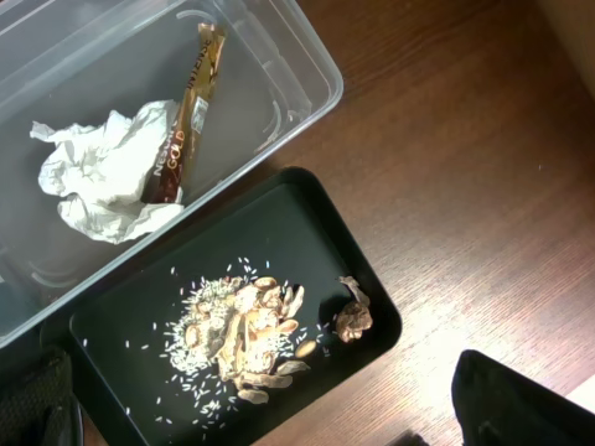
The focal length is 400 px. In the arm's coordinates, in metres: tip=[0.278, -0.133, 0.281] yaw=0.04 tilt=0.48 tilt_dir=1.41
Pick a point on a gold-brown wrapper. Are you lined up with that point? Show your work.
Gold-brown wrapper: pixel (170, 171)
Spot straight below the gripper: (227, 271)
Error right in the image ≈ -0.050 m
Error up in the image ≈ 0.086 m
Image right, in the arm's axes = (cos(yaw), sin(yaw)) = (cos(0.04), sin(0.04)) = (0.999, 0.040)
Image up, in the arm's axes = (-sin(yaw), cos(yaw)) = (-0.040, 0.999)
Move = error right × image right + error up × image up = -0.050 × (0.999, 0.040) + 0.086 × (-0.040, 0.999) = (-0.053, 0.084) m
Target = tip + move = (0.278, -0.133) + (-0.053, 0.084) = (0.225, -0.049) m
Length of the move = √((-0.053)² + 0.084²) = 0.099 m
Lined up (within 0.02 m)? 0.099 ≥ 0.02, so no
